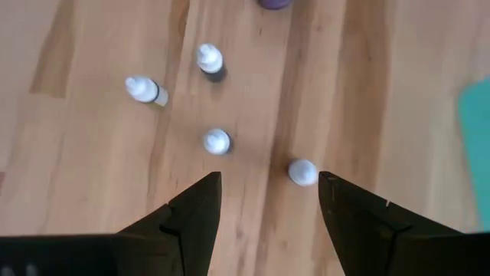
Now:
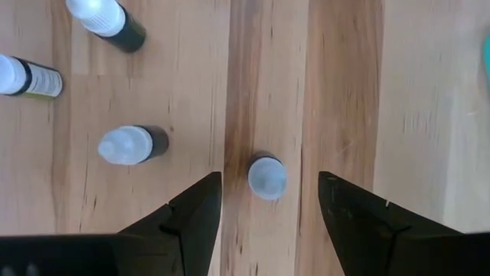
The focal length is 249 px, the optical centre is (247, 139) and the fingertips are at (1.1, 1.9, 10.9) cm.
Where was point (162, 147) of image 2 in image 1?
[231, 147]
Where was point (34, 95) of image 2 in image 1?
[155, 104]
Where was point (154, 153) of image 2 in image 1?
[228, 150]
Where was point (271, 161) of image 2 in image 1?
[306, 162]
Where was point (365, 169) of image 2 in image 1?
[370, 173]
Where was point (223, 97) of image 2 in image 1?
[274, 118]
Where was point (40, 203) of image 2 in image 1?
[139, 179]
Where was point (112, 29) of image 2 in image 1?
[215, 69]
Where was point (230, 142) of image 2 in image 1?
[275, 148]
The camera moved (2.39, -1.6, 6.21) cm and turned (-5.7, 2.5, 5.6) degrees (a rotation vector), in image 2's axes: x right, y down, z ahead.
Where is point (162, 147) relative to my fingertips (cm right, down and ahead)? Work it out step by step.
Match in image 1: (231, 147)
Lens distortion: small
Corrected for the turn = (231, 147) rotated by (5.7, -2.5, -5.6) degrees = (220, 124)
Parallax in x = 220 - 162 = 58 px
Pixels from centre = 220 - 247 = -27 px
Depth = (focal length * move right - pixels from centre * move ahead) / parallax = (249 * 2.39 - (-27) * 6.21) / 58 = (595.11 - (-167.67)) / 58 = 762.78 / 58 = 13.2 cm
Right of the camera = (x - centre x) * depth / focal length = (162 - 247) * 13.2 / 249 = -4.5 cm
Down from the camera = (y - centre y) * depth / focal length = (147 - 139) * 13.2 / 249 = 0.4 cm
Offset = (right, down, depth) - fingertips = (-4.5, 0.4, 13.2) - (1.1, 1.9, 10.9) = (-5.6, -1.5, 2.3) cm
Between the fingers? no
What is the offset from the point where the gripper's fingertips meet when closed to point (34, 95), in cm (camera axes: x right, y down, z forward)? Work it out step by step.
Match in image 1: (155, 104)
Lens distortion: small
Corrected for the turn = (155, 104) rotated by (5.7, -2.5, -5.6) degrees = (136, 88)
Parallax in x = 136 - 34 = 102 px
Pixels from centre = 136 - 247 = -111 px
Depth = (focal length * move right - pixels from centre * move ahead) / parallax = (249 * 2.39 - (-111) * 6.21) / 102 = (595.11 - (-689.31)) / 102 = 1284.42 / 102 = 12.6 cm
Right of the camera ~ -11.0 cm
Down from the camera ~ -2.2 cm
Offset = (right, down, depth) - fingertips = (-11.0, -2.2, 12.6) - (1.1, 1.9, 10.9) = (-12.1, -4.1, 1.7) cm
Between the fingers? no
